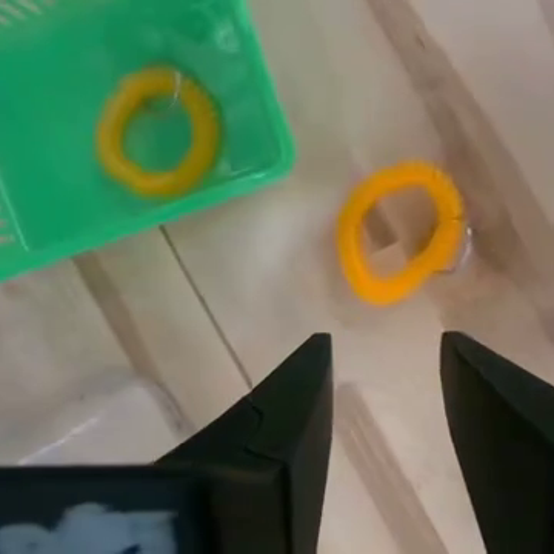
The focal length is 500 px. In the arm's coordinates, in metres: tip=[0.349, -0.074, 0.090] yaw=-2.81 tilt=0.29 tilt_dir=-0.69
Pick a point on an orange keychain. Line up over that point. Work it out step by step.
Orange keychain: pixel (397, 236)
Where the gripper would land: (411, 295)
Error right in the picture: about -0.006 m
Error up in the picture: about 0.022 m
Picture right, in the arm's axes = (cos(yaw), sin(yaw)) = (cos(-2.81), sin(-2.81)) = (-0.946, -0.326)
Picture up, in the arm's axes = (-sin(yaw), cos(yaw)) = (0.326, -0.946)
Move = error right * picture right + error up * picture up = -0.006 * (-0.946, -0.326) + 0.022 * (0.326, -0.946) = (0.013, -0.019) m
Goal = tip + move = (0.349, -0.074) + (0.013, -0.019) = (0.362, -0.093) m
Length of the move = sqrt(0.013^2 + (-0.019)^2) = 0.023 m
Lined up before the move (within 0.02 m)? 0.023 >= 0.02, so no
